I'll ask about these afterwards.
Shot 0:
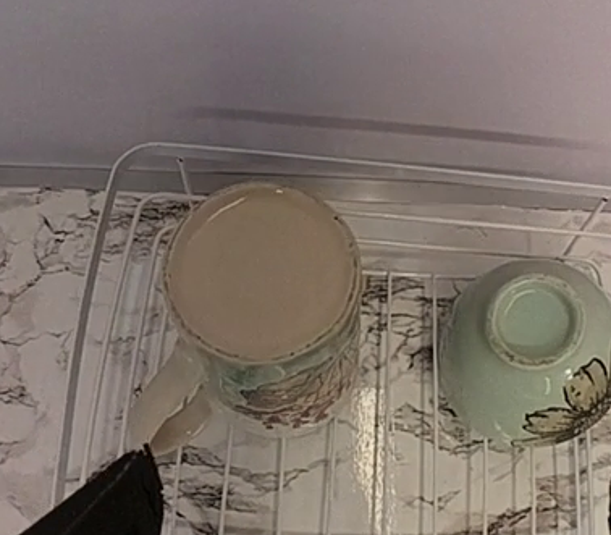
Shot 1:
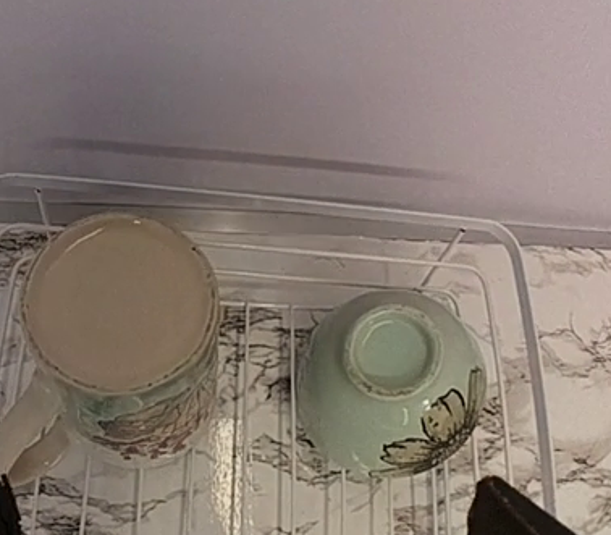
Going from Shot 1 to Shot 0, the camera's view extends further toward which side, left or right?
Left.

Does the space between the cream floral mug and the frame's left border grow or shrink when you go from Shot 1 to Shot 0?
Grow.

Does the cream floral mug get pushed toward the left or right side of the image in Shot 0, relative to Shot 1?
Right.

